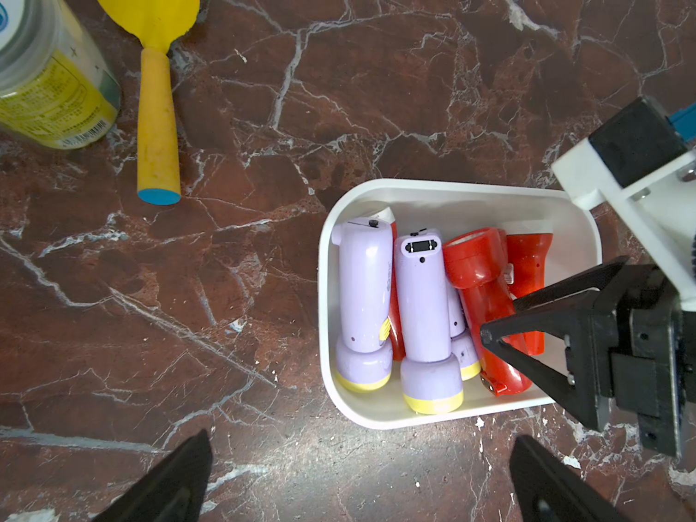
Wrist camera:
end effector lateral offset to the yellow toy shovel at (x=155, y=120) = left 13.9 centimetres
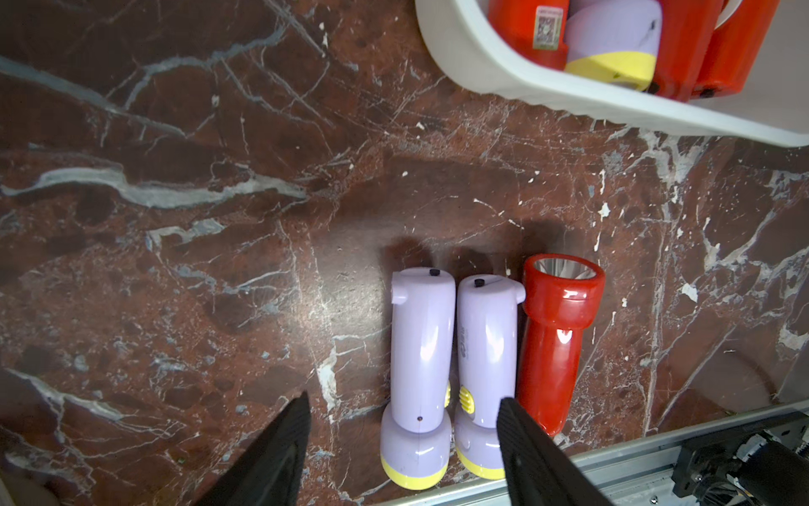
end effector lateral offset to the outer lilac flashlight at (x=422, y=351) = right 1.1 centimetres
